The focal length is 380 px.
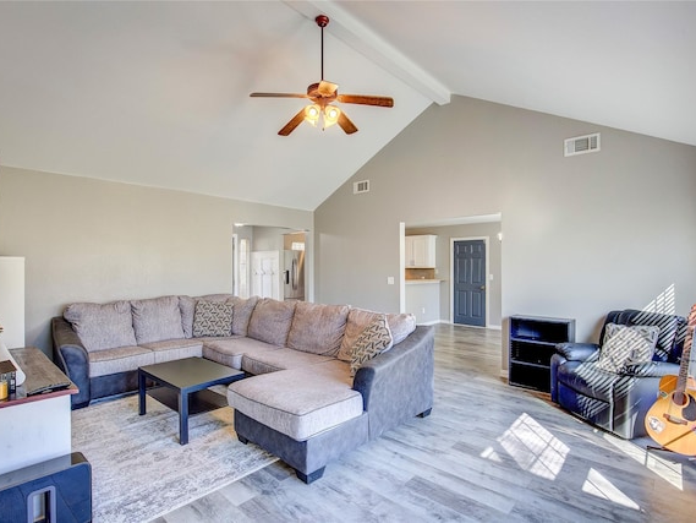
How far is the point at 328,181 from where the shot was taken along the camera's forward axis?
649cm

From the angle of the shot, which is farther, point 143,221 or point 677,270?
point 143,221

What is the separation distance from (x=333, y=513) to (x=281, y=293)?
6.95 metres

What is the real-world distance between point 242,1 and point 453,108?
306 centimetres

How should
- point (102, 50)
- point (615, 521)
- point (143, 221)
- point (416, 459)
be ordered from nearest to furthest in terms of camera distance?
1. point (615, 521)
2. point (416, 459)
3. point (102, 50)
4. point (143, 221)

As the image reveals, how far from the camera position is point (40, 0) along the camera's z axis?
2.67 metres

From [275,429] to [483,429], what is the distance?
5.79 ft

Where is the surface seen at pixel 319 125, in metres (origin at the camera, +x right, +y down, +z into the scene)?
(-0.37, -1.80, 5.05)

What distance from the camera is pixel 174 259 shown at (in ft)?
17.7

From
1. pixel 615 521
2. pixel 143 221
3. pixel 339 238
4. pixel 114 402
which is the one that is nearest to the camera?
pixel 615 521

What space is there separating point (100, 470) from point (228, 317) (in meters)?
2.57

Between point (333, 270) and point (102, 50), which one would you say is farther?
point (333, 270)

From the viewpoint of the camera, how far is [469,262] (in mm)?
8606

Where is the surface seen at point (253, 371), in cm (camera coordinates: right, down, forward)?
(-94, 110, 382)

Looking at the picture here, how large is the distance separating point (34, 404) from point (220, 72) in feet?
10.4

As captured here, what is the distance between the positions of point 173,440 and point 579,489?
2867mm

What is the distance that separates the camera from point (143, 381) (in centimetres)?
350

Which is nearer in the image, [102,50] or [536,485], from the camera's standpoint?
[536,485]

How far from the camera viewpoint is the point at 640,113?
3162mm

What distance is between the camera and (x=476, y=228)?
27.7ft

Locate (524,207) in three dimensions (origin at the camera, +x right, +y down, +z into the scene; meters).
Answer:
(2.12, -0.65, 4.51)

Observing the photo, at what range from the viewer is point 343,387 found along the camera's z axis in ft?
9.06

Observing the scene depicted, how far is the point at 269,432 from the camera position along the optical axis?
8.49 feet
